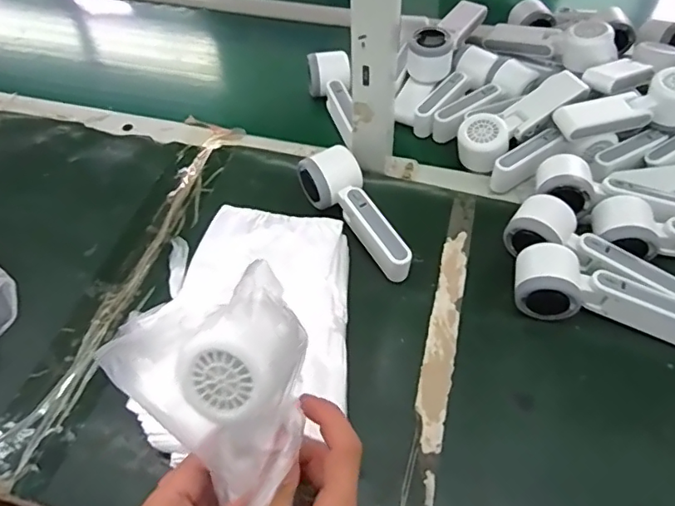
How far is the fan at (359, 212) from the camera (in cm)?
56.3
